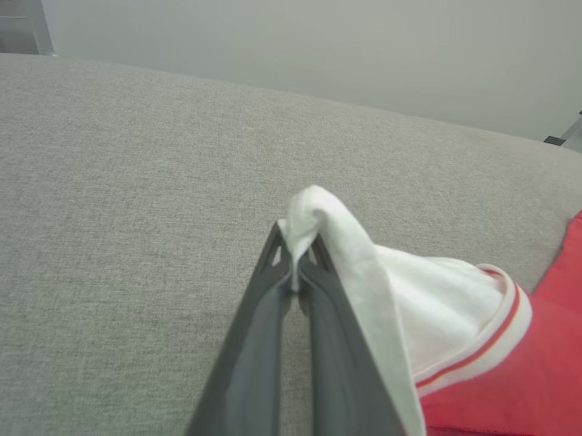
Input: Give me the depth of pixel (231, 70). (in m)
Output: 0.572 m
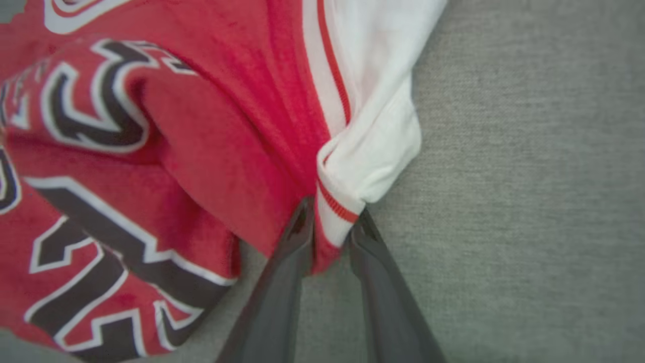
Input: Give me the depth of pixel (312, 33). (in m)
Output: 0.096 m
